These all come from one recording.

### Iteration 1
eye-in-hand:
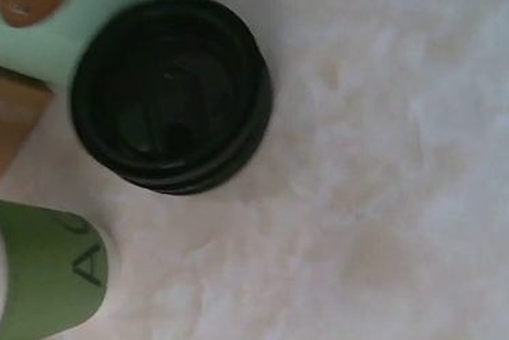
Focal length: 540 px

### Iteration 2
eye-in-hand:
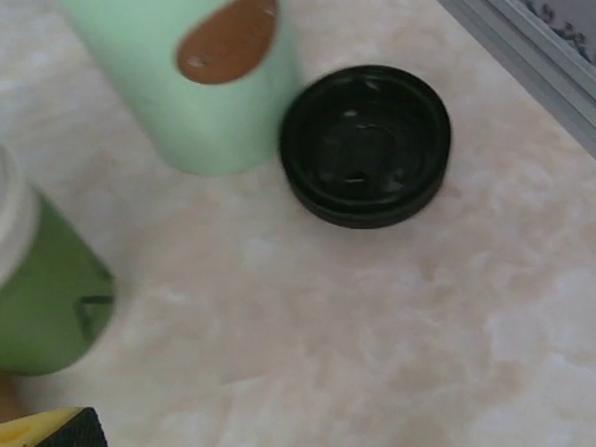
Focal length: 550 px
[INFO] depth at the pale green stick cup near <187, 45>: 0.239 metres
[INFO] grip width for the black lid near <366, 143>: 0.088 metres
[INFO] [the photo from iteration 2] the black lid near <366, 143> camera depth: 0.296 metres
